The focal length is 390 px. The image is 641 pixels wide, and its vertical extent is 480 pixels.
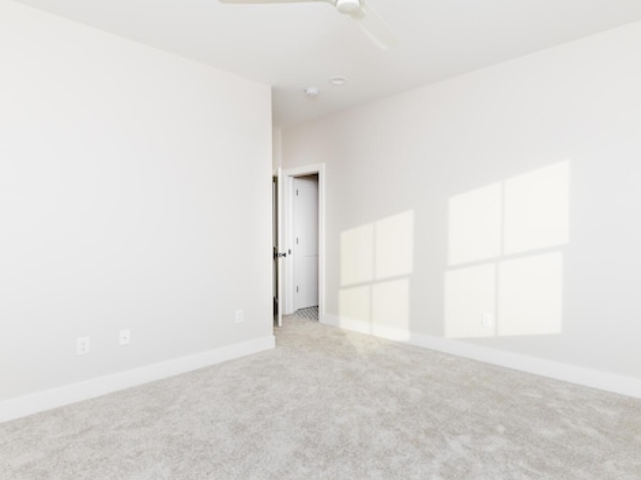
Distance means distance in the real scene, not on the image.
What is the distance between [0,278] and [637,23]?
15.2 ft

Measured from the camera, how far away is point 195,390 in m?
3.01

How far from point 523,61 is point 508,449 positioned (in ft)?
9.76

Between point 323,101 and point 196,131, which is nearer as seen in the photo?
point 196,131

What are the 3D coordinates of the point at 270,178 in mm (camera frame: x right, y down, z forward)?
(-503, -633, 4080)

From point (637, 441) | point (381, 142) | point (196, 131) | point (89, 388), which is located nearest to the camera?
point (637, 441)

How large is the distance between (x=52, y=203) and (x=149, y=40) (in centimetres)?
144

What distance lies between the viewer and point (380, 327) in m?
4.37

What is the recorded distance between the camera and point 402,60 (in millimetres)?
3295

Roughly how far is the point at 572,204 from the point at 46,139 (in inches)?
152

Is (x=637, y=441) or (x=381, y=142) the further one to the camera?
(x=381, y=142)

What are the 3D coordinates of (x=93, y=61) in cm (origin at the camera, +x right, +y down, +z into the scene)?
(-164, -130, 300)

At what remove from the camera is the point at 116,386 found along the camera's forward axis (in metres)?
3.08

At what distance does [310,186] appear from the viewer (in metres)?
5.96

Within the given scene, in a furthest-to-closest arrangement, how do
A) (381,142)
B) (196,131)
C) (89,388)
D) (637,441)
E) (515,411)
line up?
(381,142) > (196,131) > (89,388) > (515,411) > (637,441)

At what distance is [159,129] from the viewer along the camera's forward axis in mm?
3331

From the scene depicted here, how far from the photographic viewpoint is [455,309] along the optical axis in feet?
12.1

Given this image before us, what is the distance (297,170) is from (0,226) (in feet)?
10.9

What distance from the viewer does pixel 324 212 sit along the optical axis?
5.02 metres

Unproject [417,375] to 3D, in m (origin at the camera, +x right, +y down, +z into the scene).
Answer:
(0.81, 1.13, 3.16)

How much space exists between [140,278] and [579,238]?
3489 millimetres

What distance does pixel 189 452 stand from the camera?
7.12 ft

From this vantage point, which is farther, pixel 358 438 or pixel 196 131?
pixel 196 131
